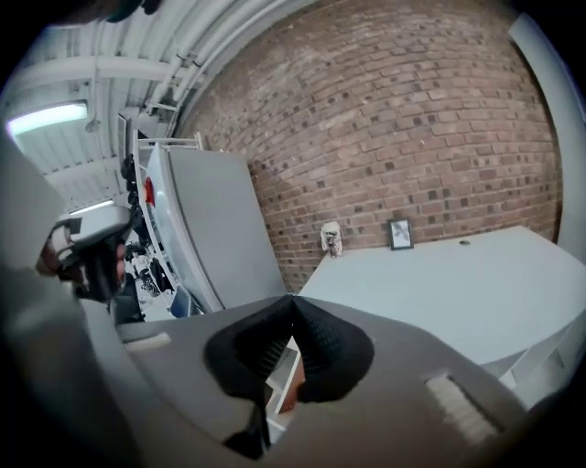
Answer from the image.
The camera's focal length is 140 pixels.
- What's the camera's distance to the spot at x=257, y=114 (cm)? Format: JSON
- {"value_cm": 74.3}
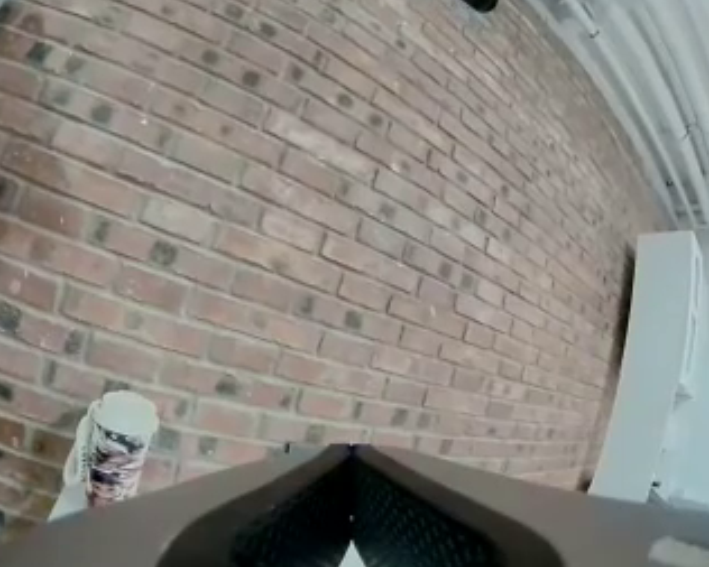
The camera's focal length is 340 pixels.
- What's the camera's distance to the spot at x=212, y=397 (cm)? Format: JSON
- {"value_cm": 51.7}
